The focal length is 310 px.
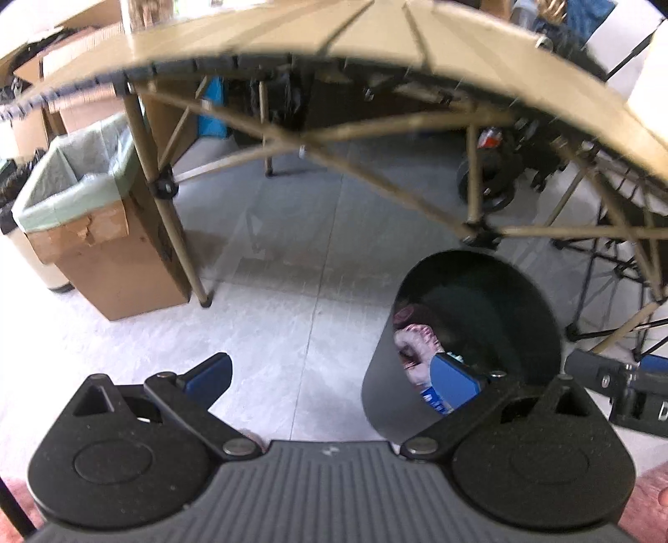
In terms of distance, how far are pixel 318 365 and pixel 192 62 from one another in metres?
0.50

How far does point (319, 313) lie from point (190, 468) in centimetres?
55.4

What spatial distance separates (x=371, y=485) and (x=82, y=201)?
17.73 inches

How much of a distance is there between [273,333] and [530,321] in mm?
436

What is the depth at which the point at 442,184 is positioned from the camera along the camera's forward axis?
85.4cm

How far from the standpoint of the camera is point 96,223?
339 millimetres

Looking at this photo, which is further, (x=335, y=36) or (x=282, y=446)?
(x=335, y=36)

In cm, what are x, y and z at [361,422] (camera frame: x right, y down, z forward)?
(4.9, 24.4, 48.9)

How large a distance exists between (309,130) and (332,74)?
93.5 centimetres

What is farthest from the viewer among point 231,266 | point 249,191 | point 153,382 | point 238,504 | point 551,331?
point 249,191

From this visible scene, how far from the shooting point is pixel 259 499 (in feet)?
0.14

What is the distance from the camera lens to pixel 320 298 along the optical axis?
622 millimetres

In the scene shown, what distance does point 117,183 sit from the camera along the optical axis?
320 millimetres

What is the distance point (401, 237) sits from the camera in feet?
2.38

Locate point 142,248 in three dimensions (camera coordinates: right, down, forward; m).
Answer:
(-0.304, -0.049, 0.432)

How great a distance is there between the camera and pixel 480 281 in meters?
0.39

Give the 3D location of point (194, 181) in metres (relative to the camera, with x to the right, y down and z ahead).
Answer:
(-0.396, -0.280, 0.804)

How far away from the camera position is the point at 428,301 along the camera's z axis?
0.45 metres

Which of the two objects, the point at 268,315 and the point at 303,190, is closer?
the point at 268,315

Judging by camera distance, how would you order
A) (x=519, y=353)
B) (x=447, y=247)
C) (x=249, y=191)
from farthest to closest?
(x=249, y=191)
(x=447, y=247)
(x=519, y=353)

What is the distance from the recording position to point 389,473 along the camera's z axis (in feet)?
0.17

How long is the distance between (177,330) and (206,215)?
12.40 inches

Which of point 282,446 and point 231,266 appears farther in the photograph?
point 231,266
